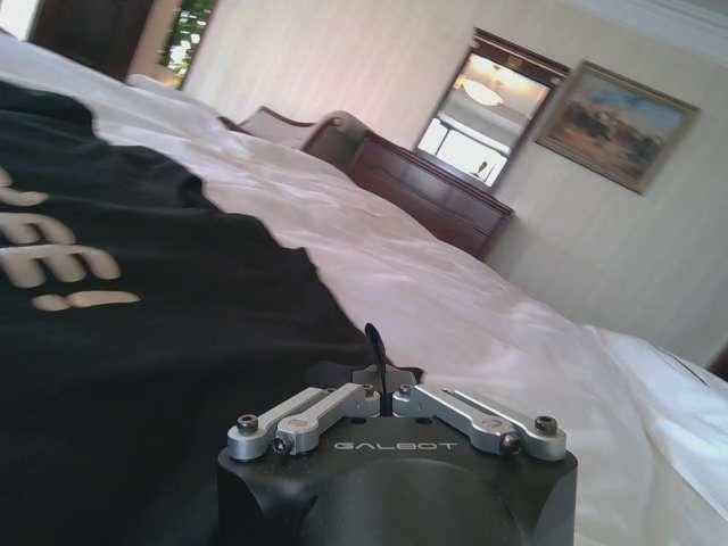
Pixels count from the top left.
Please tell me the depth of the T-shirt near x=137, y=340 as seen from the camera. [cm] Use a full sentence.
The distance from the camera to the T-shirt near x=137, y=340 is 22.8 centimetres.
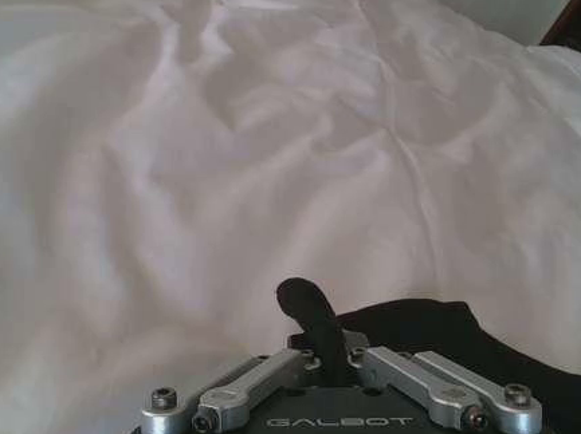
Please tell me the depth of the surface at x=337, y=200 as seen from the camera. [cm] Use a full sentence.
The distance from the camera to the surface at x=337, y=200 is 33.8 centimetres.
